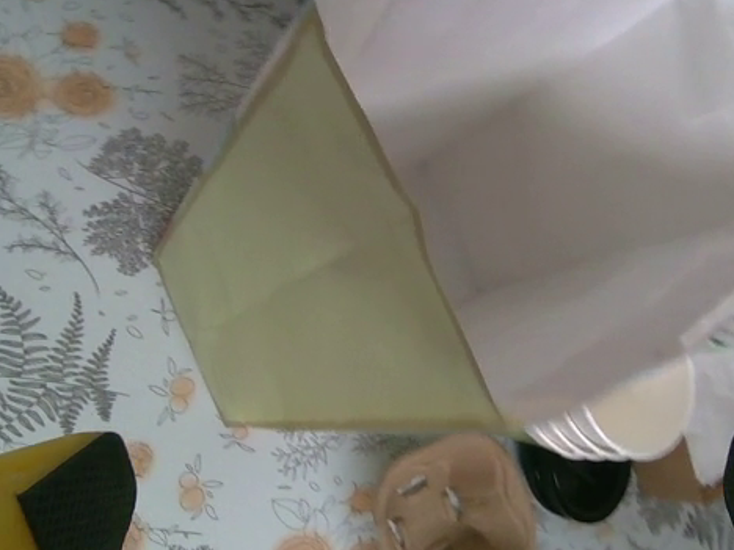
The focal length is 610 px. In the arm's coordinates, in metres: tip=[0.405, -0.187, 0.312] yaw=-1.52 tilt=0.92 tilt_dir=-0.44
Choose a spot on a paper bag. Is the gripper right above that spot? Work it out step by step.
Paper bag: pixel (599, 171)
Where the gripper would land: (143, 448)
Offset right in the image ≈ 0.202 m
Offset up in the image ≈ 0.147 m
Image right, in the arm's axes = (cos(yaw), sin(yaw)) = (cos(-1.52), sin(-1.52)) = (0.051, -0.999)
Image up, in the arm's axes = (-sin(yaw), cos(yaw)) = (0.999, 0.051)
Move = offset right × image right + offset up × image up = 0.202 × (0.051, -0.999) + 0.147 × (0.999, 0.051) = (0.157, -0.194) m
New position = tip + move = (0.405, -0.187) + (0.157, -0.194) = (0.562, -0.381) m
Length of the move = √(0.157² + (-0.194)²) = 0.250 m
Lined up (within 0.02 m)? 0.250 ≥ 0.02, so no
